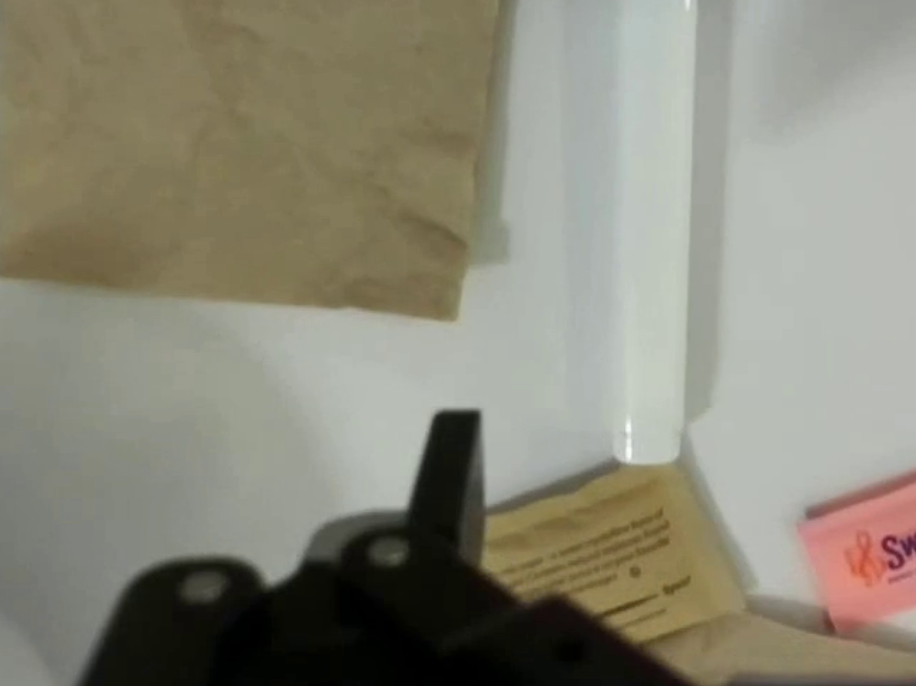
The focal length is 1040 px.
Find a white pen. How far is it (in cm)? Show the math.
Position in the image: (665, 48)
Edge pixels: (614, 141), (692, 142)
Size in pixels = √((692 - 614)² + (142 - 141)²) = 78 px
Actual size ≈ 1.7 cm
Depth = focal length × actual size / size in pixels = 1040 × 1.7 / 78 = 22.7 cm
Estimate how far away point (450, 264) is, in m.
0.235
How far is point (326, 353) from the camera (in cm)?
24.2
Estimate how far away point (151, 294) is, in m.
0.235
